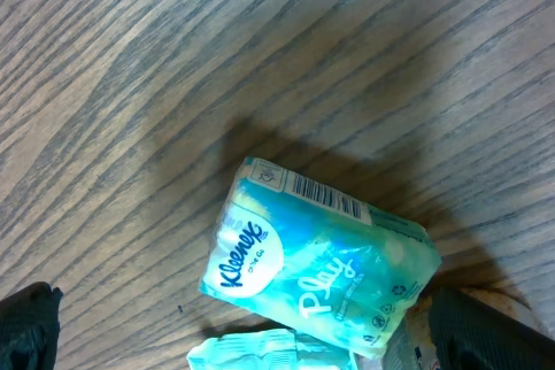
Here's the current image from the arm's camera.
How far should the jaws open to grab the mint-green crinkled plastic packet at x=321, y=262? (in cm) Roughly 7.4 cm.
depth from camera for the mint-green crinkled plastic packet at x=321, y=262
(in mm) Roughly 127 mm.
